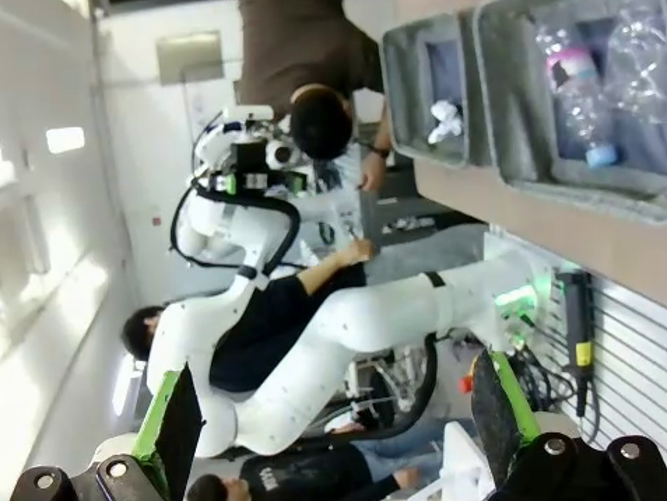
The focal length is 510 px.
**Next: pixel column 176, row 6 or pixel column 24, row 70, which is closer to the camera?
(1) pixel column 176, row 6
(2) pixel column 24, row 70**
(2) pixel column 24, row 70

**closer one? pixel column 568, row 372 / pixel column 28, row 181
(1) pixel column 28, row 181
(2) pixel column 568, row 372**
(2) pixel column 568, row 372

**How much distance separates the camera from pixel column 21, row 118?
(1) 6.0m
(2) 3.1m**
(2) 3.1m

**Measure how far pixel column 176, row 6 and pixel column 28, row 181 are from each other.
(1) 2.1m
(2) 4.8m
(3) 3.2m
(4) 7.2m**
(3) 3.2m

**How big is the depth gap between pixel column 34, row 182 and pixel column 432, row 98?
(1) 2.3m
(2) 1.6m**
(1) 2.3m

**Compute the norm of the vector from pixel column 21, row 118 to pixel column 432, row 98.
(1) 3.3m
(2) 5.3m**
(1) 3.3m

